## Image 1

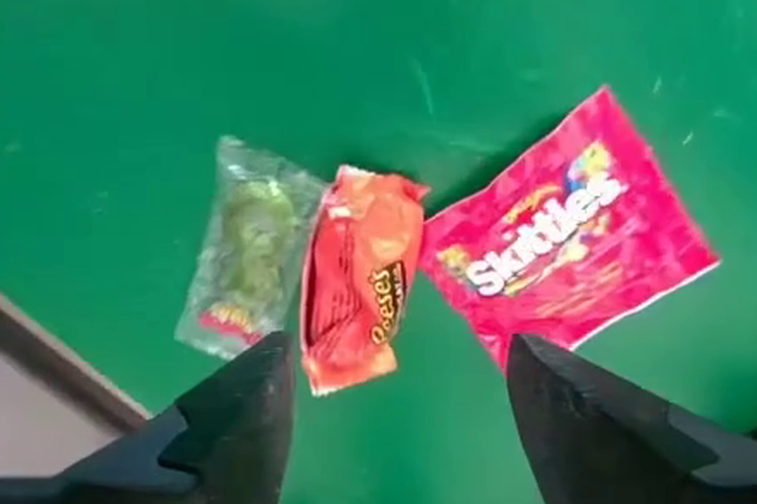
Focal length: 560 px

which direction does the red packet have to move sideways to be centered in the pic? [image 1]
left
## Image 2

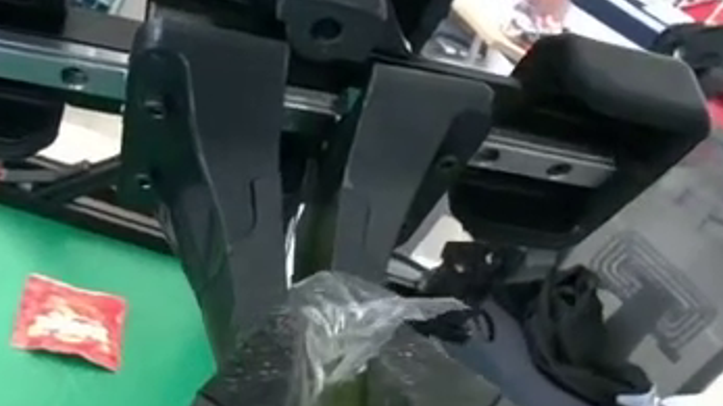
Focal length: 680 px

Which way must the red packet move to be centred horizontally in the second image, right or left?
right
